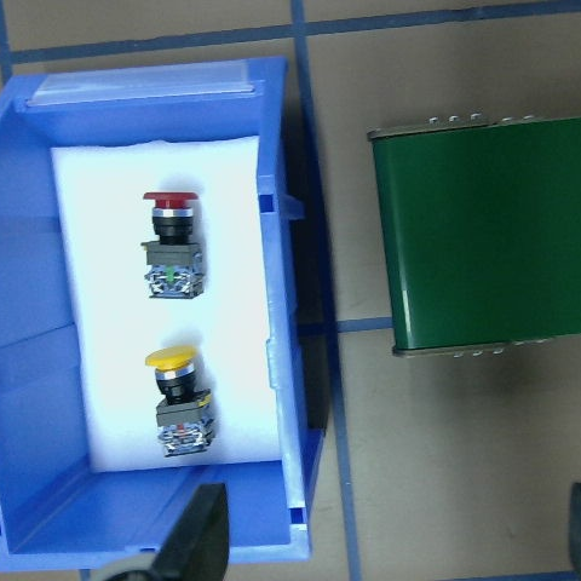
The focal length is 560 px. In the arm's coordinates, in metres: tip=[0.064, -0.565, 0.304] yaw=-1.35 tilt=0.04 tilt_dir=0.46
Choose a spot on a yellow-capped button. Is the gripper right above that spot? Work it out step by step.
Yellow-capped button: pixel (179, 403)
Where the gripper would land: (382, 336)
Gap right in the image ≈ -0.152 m
Gap up in the image ≈ -0.040 m
Image right, in the arm's axes = (cos(yaw), sin(yaw)) = (cos(-1.35), sin(-1.35)) = (0.219, -0.976)
Image up, in the arm's axes = (-sin(yaw), cos(yaw)) = (0.976, 0.219)
Move = gap right × image right + gap up × image up = -0.152 × (0.219, -0.976) + (-0.040) × (0.976, 0.219) = (-0.072, 0.140) m
Goal = tip + move = (0.064, -0.565) + (-0.072, 0.140) = (-0.008, -0.425) m
Distance to move = √((-0.072)² + 0.140²) = 0.157 m
Lined up (within 0.02 m)? 0.157 ≥ 0.02, so no
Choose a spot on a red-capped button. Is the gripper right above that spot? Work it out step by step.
Red-capped button: pixel (170, 239)
Where the gripper would land: (382, 336)
Gap right in the image ≈ -0.153 m
Gap up in the image ≈ 0.081 m
Image right, in the arm's axes = (cos(yaw), sin(yaw)) = (cos(-1.35), sin(-1.35)) = (0.219, -0.976)
Image up, in the arm's axes = (-sin(yaw), cos(yaw)) = (0.976, 0.219)
Move = gap right × image right + gap up × image up = -0.153 × (0.219, -0.976) + 0.081 × (0.976, 0.219) = (0.046, 0.167) m
Goal = tip + move = (0.064, -0.565) + (0.046, 0.167) = (0.110, -0.398) m
Distance to move = √(0.046² + 0.167²) = 0.173 m
Lined up (within 0.02 m)? 0.173 ≥ 0.02, so no
